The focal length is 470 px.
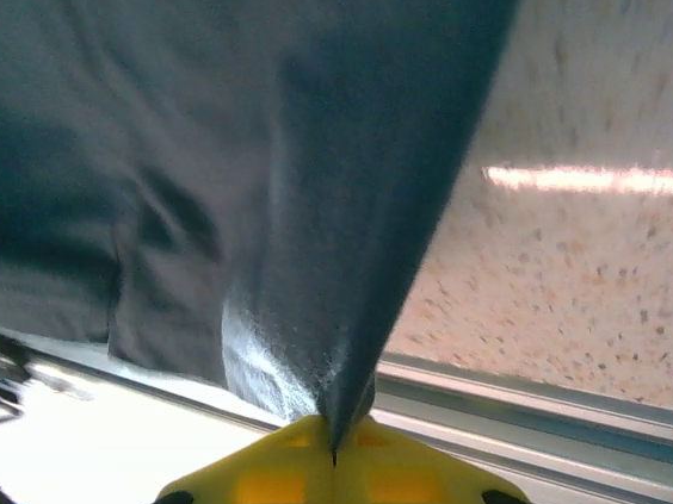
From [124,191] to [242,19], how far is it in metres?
0.086

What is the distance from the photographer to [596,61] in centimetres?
10.2

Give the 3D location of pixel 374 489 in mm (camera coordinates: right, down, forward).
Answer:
(5, 34, 66)

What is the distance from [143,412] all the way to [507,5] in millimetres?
318

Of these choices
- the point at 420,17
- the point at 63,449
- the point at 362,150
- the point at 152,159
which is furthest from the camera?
the point at 63,449

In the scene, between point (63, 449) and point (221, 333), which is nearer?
point (221, 333)

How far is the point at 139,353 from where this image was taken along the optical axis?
20.7 centimetres

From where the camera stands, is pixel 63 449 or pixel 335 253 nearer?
pixel 335 253

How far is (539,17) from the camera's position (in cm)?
10.1

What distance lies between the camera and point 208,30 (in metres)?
0.129

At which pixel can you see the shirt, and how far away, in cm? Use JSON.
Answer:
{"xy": [244, 167], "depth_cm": 14.8}

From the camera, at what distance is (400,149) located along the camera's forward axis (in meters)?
0.125

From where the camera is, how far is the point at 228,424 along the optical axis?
0.892 ft

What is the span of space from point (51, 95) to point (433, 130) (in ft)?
0.458

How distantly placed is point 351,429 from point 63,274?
0.545 ft

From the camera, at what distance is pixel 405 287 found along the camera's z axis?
0.149 metres

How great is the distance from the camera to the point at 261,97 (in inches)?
5.24

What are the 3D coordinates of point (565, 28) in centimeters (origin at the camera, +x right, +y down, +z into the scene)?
(4.8, -4.8, 10.1)
